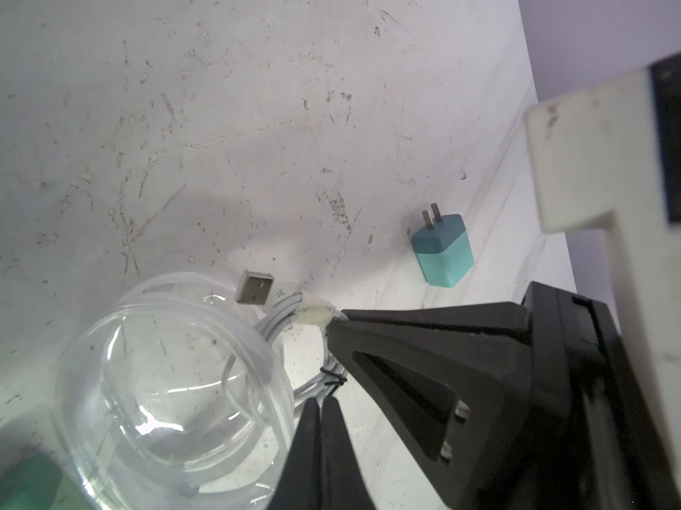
Query: Give me the range from the camera to the spot at [493, 333]. Roughly is fine. Don't use digits.
Result: eleven centimetres
Query: Could you work out the distance between the spot at [341, 57] and the spot at [493, 333]? Roughly is fine. Don't use digits.
Result: twenty centimetres
Query: How much further from the camera does the spot at [341, 57] appear to be than the spot at [154, 84]? Roughly is fine. Don't use digits.
Result: seven centimetres
